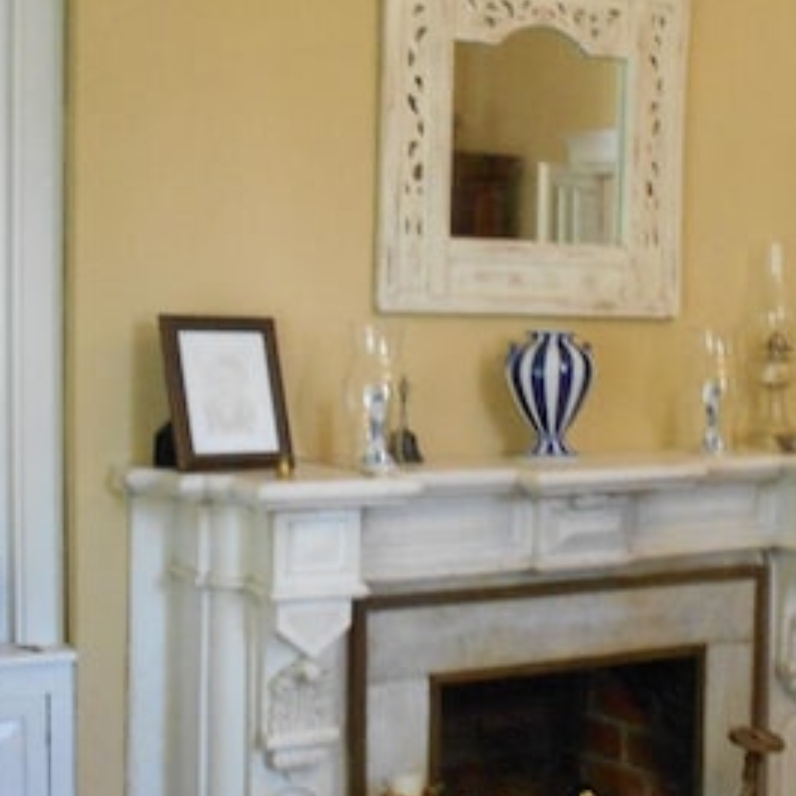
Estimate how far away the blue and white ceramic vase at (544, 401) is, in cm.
319.7
